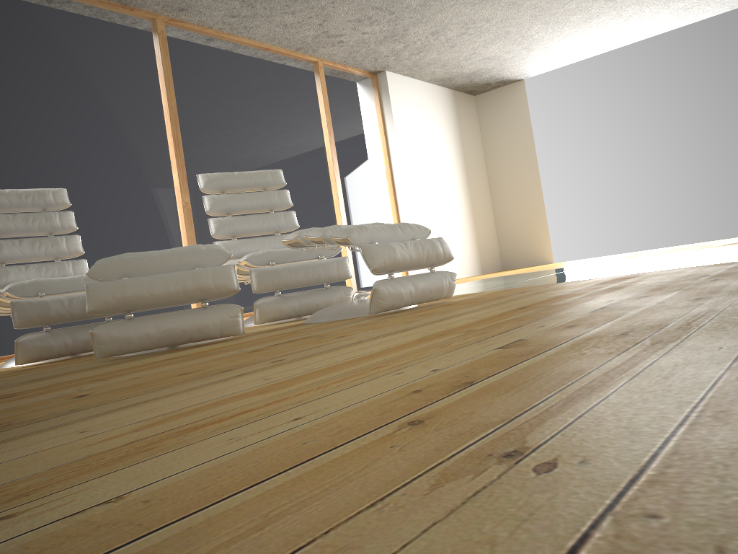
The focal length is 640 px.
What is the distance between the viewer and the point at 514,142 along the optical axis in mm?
8545

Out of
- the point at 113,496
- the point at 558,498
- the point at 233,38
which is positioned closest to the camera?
the point at 558,498

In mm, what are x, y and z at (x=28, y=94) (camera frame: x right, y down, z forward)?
(-2199, -1056, 4126)

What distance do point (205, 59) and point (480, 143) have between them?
4.51 meters

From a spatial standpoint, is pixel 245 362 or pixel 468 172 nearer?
pixel 245 362

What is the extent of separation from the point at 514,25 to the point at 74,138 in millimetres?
4303

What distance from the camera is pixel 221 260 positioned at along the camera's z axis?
264 cm

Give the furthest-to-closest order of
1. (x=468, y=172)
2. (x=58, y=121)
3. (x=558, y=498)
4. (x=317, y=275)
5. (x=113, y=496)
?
1. (x=468, y=172)
2. (x=58, y=121)
3. (x=317, y=275)
4. (x=113, y=496)
5. (x=558, y=498)

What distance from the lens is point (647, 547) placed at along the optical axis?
32 cm

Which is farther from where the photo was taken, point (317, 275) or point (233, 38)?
point (233, 38)

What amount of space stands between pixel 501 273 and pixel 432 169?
1.58 metres

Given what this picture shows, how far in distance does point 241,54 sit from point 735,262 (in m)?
4.42

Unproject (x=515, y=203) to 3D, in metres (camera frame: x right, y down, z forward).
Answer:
(1.97, -0.73, 8.59)

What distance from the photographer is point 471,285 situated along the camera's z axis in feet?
15.4

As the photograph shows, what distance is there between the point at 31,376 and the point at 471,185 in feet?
22.4

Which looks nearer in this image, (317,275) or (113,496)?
(113,496)

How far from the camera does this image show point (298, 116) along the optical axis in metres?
6.15

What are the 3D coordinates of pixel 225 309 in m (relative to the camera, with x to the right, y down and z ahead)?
(-0.57, 0.20, 2.53)

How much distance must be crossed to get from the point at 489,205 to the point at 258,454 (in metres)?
8.35

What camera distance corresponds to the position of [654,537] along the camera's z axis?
1.09ft

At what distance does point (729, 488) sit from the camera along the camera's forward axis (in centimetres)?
38

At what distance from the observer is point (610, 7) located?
631 cm

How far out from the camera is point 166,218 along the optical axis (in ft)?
15.8
